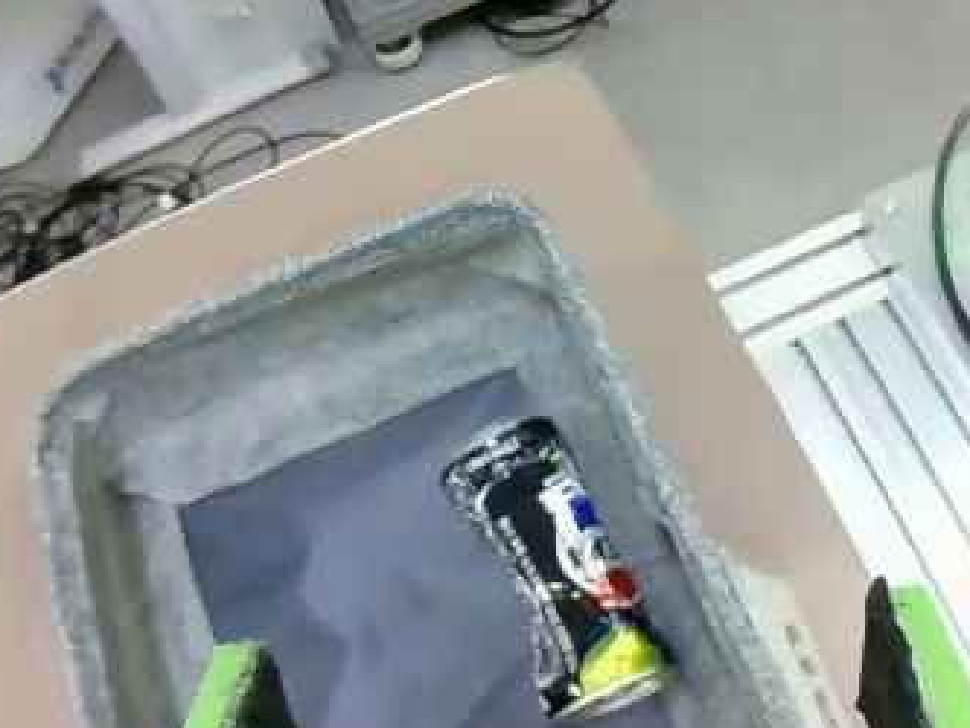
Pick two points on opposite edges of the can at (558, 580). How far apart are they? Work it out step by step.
True size ≈ 11.1 cm
Endpoints: (487, 436), (622, 707)
Size in the image = √((622 − 487)² + (707 − 436)²) = 303 px
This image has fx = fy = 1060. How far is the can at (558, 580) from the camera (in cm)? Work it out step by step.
Depth = focal length × true size ÷ size in the image = 1060 × 11.1 ÷ 303 = 38.8 cm
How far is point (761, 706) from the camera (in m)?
0.307
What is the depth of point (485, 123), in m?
0.520
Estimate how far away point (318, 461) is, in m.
0.445
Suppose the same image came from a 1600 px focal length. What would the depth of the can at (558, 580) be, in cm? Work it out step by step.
Depth = focal length × true size ÷ size in the image = 1600 × 11.1 ÷ 303 = 58.6 cm
